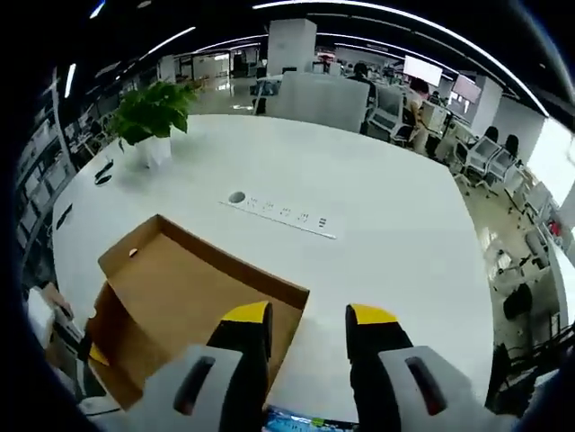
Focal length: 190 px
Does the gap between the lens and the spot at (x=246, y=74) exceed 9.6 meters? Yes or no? No
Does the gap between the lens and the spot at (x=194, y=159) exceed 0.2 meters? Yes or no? Yes
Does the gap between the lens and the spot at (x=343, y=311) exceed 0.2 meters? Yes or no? Yes
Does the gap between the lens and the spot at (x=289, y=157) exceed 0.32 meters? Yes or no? Yes
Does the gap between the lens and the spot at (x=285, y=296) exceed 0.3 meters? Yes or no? No
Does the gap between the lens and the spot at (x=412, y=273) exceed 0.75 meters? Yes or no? No
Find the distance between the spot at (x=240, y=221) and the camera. 0.389 meters
